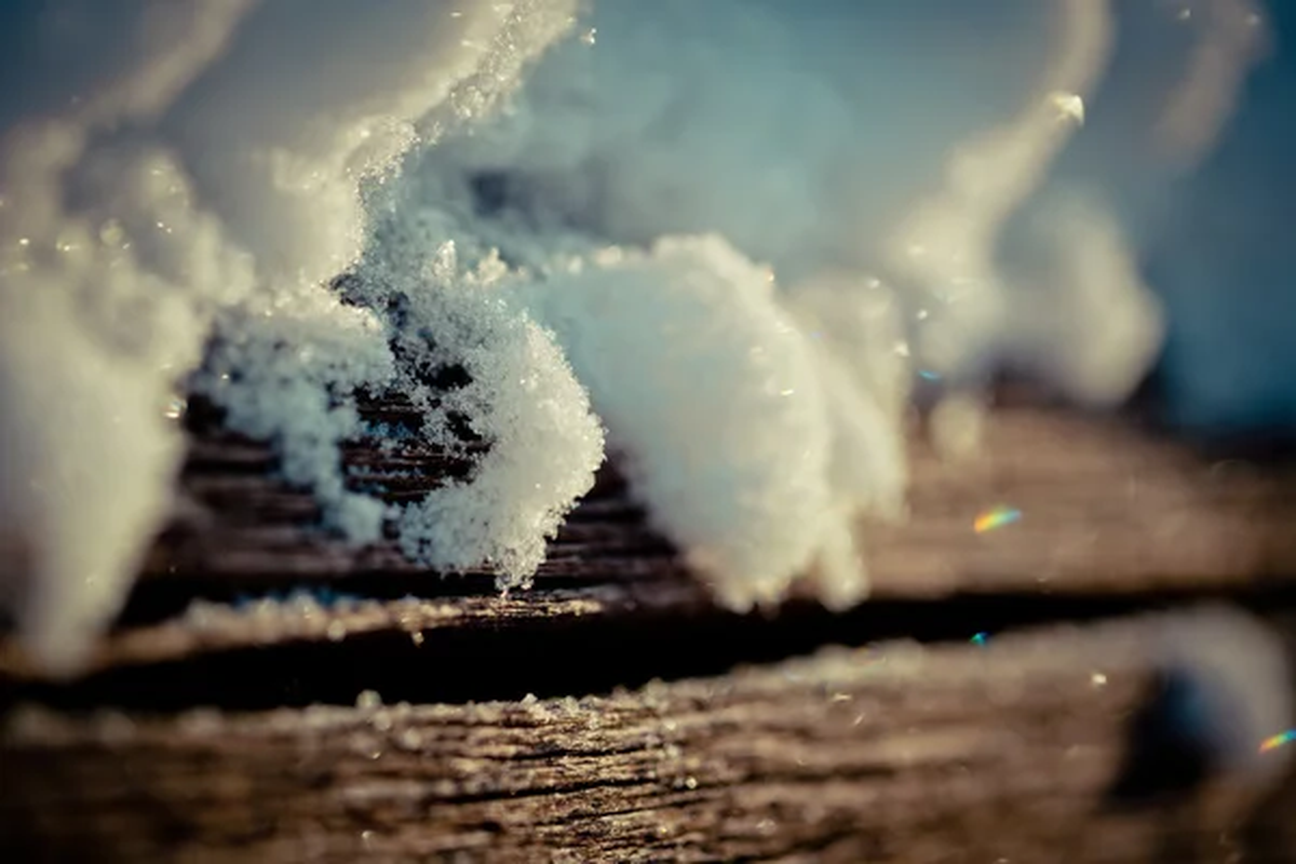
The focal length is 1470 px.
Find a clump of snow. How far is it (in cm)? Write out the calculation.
Location: (716, 413)
Endpoints: (608, 249), (845, 603)
Size in pixels = sqrt((845 - 608)^2 + (603 - 249)^2) = 426 px
Physical size: about 4.0 cm
Depth = focal length * physical size / size in pixels = 1470 * 4.0 / 426 = 13.8 cm
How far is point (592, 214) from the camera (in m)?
0.144
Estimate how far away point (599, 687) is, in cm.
13.2
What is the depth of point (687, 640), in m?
0.139
